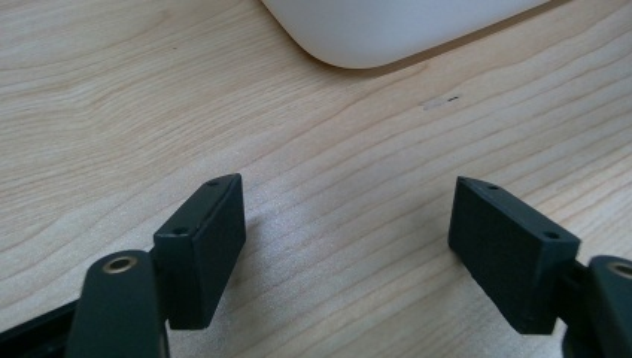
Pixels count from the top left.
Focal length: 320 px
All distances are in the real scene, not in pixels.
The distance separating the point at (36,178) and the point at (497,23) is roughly 212 millimeters.
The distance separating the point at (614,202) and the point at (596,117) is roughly 40 millimeters.
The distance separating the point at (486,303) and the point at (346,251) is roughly 44 millimeters.
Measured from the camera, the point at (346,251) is 104 millimeters away.
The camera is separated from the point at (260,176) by 117 millimeters.
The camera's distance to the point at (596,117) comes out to 132 millimeters.
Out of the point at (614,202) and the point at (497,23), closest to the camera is the point at (614,202).
